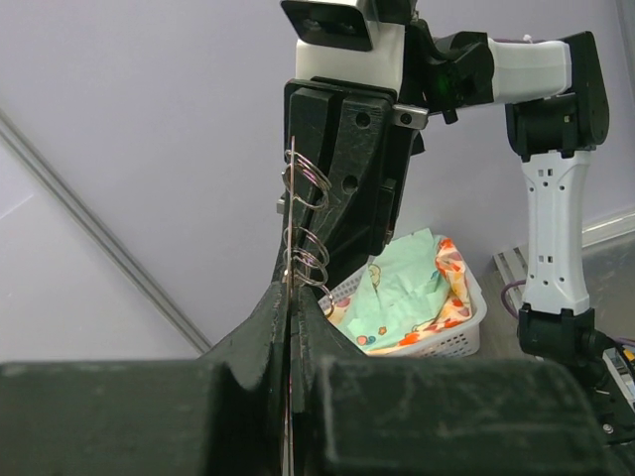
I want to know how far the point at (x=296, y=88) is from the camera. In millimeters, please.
231 millimeters
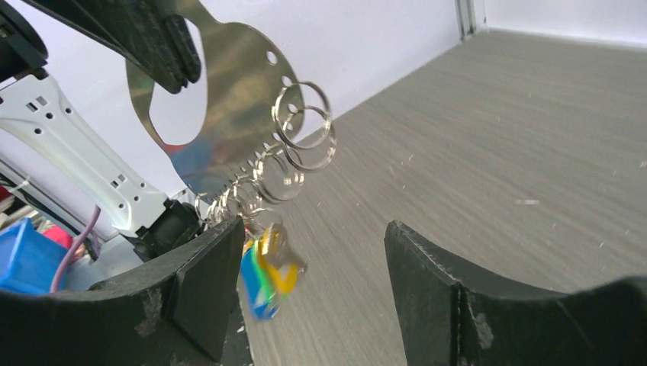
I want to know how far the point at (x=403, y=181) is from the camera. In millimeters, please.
501 millimeters
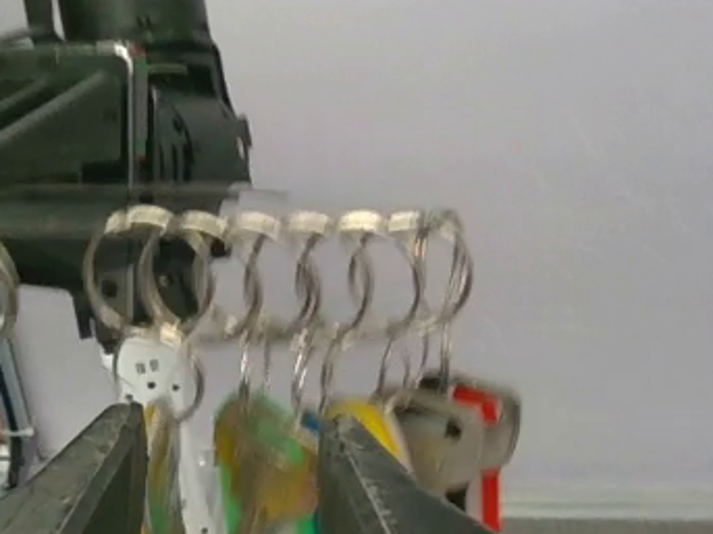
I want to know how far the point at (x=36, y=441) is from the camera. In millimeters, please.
974 millimeters
